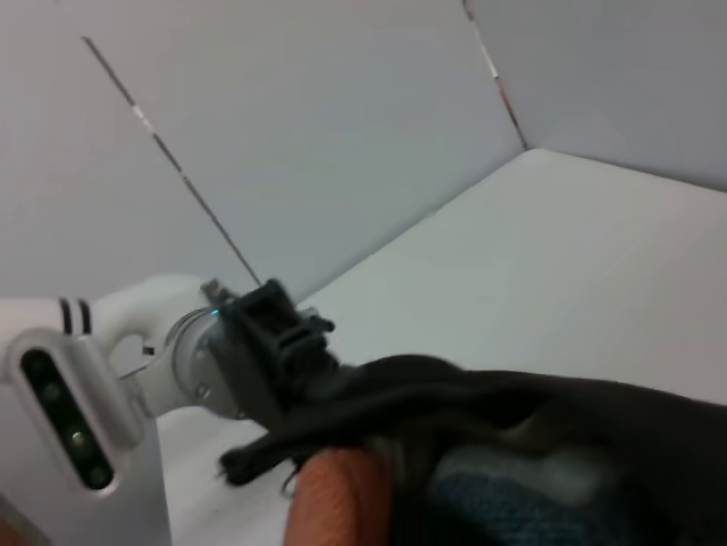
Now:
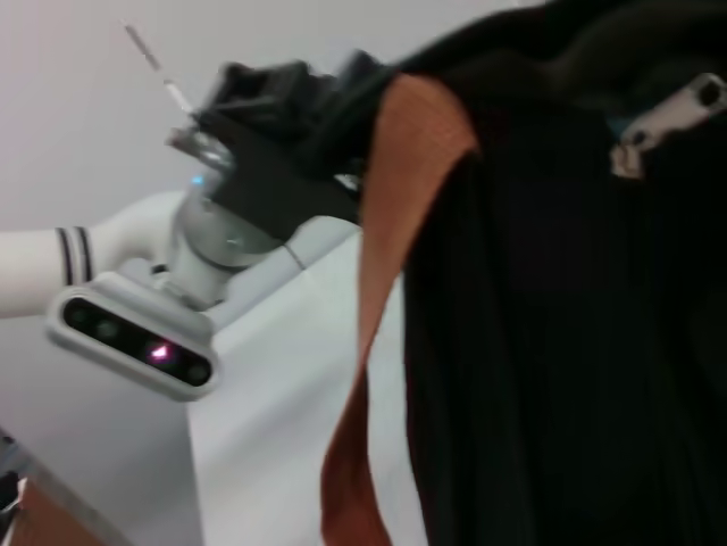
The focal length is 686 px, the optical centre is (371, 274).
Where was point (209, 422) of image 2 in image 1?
[183, 474]
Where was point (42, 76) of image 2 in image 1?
[31, 121]
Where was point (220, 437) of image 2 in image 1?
[194, 491]
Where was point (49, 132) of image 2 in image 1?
[35, 175]
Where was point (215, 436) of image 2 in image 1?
[189, 490]
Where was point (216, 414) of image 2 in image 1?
[190, 466]
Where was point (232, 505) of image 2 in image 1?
out of view
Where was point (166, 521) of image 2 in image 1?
out of view
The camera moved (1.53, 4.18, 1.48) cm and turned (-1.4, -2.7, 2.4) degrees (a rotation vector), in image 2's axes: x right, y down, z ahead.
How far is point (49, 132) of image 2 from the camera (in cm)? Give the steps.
Same point in image 1: (35, 175)
Lens distortion: small
Without the rotation = (35, 175) rotated by (1.4, 2.7, -2.4) degrees = (69, 173)
Parallax in y = 173 - 132 = 41 px
Pixels from centre = 173 - 274 = -101 px
Depth = (focal length * move down - pixels from centre * move ahead) / parallax = (686 * 4.18 - (-101) * 1.48) / 41 = (2867.48 - (-149.48)) / 41 = 3016.96 / 41 = 73.6 cm
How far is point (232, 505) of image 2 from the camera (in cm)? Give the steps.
Same point in image 1: out of view, so can't triangulate
Depth ≈ 56.7 cm
